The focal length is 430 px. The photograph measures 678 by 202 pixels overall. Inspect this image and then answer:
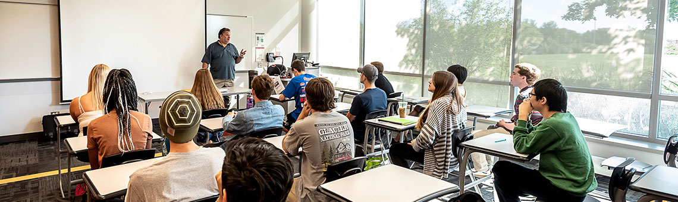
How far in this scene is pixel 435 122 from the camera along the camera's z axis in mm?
3322

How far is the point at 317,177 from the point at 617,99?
3724mm

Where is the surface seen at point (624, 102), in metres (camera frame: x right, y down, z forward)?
(3.04, 0.01, 4.59)

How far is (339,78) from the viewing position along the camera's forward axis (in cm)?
855

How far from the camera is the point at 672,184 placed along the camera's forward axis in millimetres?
2240

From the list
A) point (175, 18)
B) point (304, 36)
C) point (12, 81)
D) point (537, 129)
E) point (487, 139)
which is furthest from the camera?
point (304, 36)

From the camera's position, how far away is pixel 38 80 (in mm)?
5805

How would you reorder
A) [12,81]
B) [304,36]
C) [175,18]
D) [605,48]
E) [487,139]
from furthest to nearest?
[304,36], [175,18], [12,81], [605,48], [487,139]

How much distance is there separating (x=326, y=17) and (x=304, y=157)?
6.15 meters

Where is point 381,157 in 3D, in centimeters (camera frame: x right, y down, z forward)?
(48, 63, 489)

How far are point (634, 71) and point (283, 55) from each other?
5.83 meters

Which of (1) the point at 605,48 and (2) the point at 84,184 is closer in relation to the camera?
(2) the point at 84,184

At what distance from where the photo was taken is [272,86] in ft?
12.0

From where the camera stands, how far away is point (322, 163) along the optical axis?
8.86 ft

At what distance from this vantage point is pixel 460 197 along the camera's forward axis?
1.56 meters

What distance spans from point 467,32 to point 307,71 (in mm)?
3518

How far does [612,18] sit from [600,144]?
1.34 meters

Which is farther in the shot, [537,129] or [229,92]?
[229,92]

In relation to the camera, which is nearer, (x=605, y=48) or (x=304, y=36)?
(x=605, y=48)

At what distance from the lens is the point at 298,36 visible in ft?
28.6

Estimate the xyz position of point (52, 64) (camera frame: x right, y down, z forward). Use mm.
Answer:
(-3903, -493, 5871)

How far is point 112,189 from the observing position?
2.09 meters

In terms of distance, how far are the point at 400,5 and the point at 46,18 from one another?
508 centimetres
